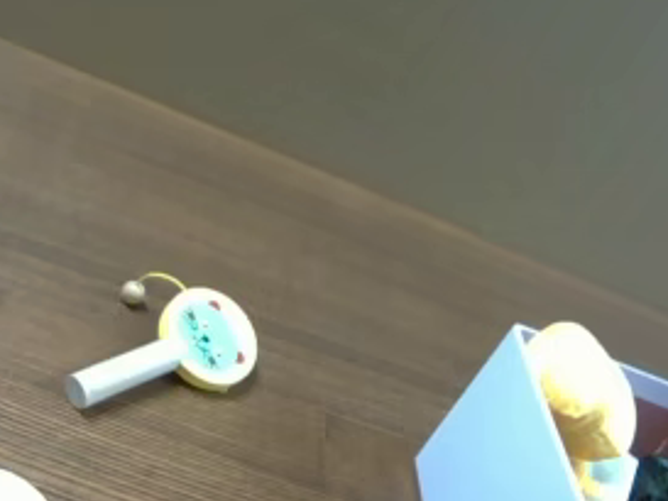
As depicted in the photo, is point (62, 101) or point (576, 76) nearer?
point (62, 101)

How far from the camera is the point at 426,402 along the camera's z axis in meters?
0.439

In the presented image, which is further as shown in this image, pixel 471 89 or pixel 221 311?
pixel 471 89

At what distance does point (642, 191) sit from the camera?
0.644 m

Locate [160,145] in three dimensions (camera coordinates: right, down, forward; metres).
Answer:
(-0.122, -0.074, 0.544)

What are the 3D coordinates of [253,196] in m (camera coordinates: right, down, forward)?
(-0.057, -0.037, 0.543)

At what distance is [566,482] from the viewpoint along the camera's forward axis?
0.283m

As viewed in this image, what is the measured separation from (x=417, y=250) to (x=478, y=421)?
249mm

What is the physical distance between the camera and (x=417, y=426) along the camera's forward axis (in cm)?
41.8

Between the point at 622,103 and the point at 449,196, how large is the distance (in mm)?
144

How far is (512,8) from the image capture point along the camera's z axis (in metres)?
0.568

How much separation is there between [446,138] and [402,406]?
10.26 inches

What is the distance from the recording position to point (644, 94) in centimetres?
60.3

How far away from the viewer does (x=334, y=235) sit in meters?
0.550

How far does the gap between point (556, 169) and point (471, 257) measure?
0.097 meters

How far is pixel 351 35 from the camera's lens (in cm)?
57.4

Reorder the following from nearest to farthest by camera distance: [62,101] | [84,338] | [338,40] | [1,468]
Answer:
[1,468] → [84,338] → [62,101] → [338,40]

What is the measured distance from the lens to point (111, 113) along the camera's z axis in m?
0.548

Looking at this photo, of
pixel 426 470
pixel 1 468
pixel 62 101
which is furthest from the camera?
pixel 62 101

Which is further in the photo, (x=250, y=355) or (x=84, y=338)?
(x=250, y=355)

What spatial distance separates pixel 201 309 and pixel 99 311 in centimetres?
5.0

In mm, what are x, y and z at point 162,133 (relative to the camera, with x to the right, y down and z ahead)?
(-124, -85, 561)

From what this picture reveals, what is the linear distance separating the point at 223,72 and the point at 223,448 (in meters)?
0.331
